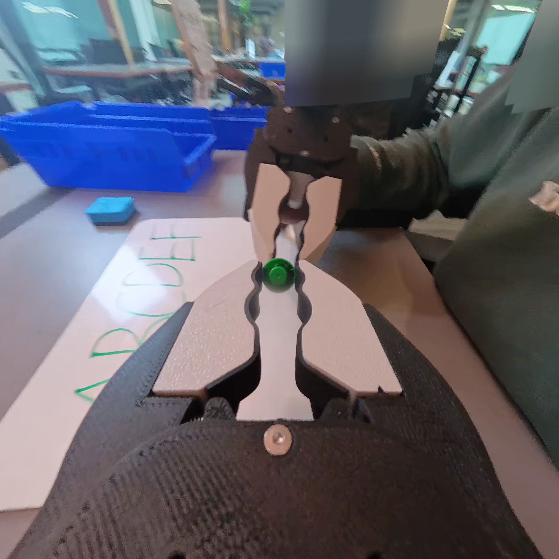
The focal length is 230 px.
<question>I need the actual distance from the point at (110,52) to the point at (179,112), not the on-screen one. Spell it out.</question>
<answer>Four hundred eighty-two centimetres.</answer>
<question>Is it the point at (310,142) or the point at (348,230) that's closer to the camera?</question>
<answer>The point at (310,142).</answer>
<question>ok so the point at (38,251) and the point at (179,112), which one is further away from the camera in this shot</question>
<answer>The point at (179,112).</answer>
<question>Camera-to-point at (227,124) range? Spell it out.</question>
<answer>Fifty-nine centimetres.</answer>
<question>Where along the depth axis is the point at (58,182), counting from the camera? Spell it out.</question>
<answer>Forty-three centimetres.</answer>
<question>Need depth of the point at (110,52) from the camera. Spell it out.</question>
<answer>Three hundred forty-nine centimetres.</answer>
